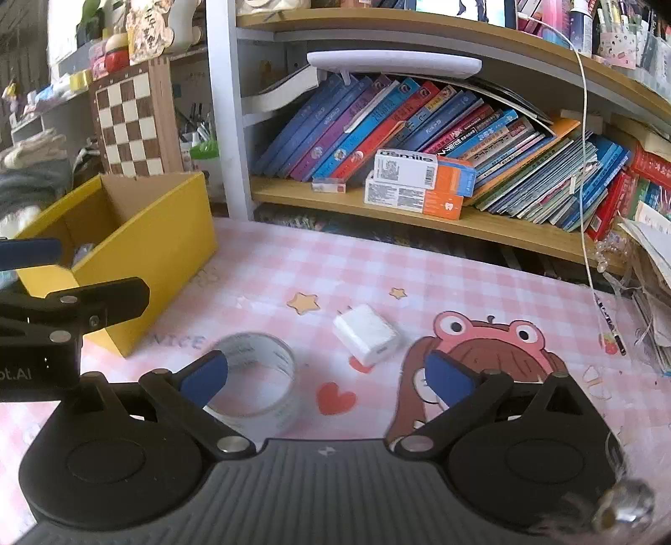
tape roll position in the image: [256, 372]
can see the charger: yes
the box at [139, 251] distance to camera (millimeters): 280
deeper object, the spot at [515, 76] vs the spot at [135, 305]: spot at [515, 76]
